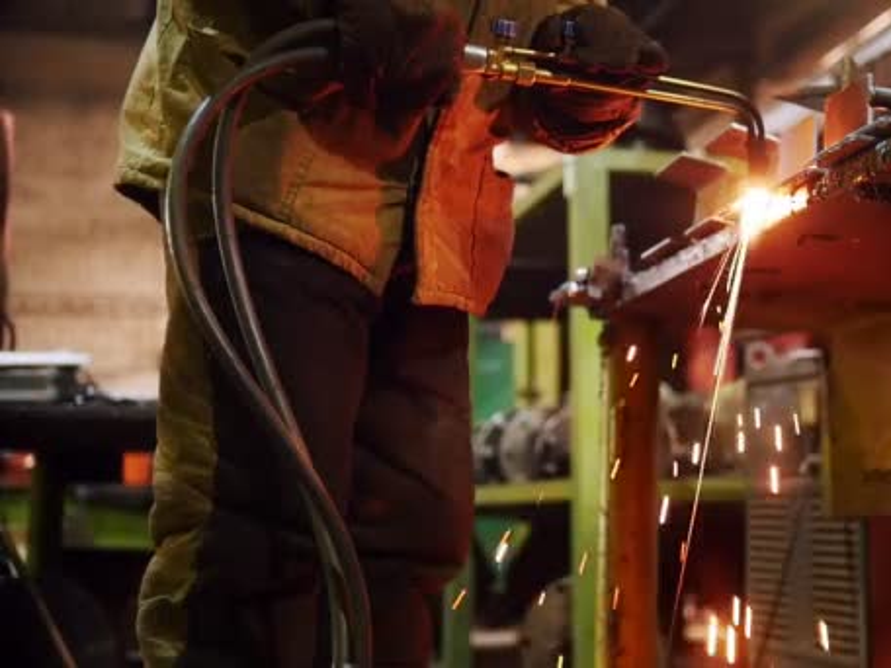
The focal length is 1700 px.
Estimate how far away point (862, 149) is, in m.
1.987
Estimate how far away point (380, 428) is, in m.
2.260
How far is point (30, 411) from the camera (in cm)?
319.5
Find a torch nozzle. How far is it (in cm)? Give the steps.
Location: (659, 92)
Edge pixels: (464, 49), (761, 124)
Span in pixels = √((761 − 464)² + (124 − 49)²) = 306 px
Real span ≈ 38.0 cm
Depth = focal length × real span / span in pixels = 1700 × 38.0 / 306 = 211.1 cm
